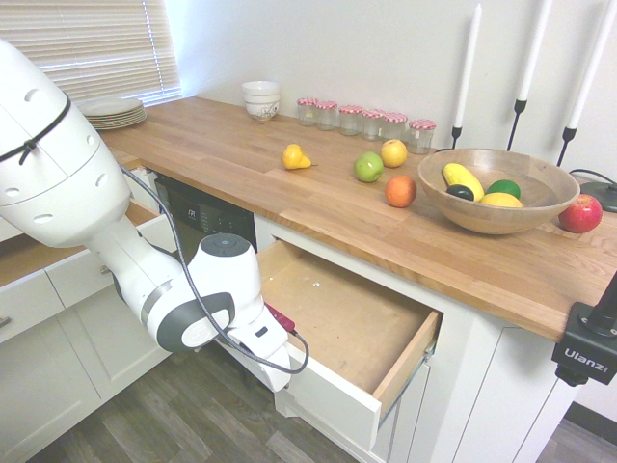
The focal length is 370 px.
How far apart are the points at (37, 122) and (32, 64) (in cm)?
4.9
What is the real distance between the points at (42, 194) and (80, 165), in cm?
3.6
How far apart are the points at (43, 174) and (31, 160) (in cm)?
1.3
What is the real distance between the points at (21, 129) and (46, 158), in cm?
2.5
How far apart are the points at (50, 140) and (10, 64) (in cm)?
5.6
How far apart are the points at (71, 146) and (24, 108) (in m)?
0.040
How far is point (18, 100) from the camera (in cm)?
27.0
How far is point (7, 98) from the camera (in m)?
0.265
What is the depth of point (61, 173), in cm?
30.0
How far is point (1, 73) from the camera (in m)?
0.262
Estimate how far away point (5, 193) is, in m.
0.289
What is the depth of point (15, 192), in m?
0.290
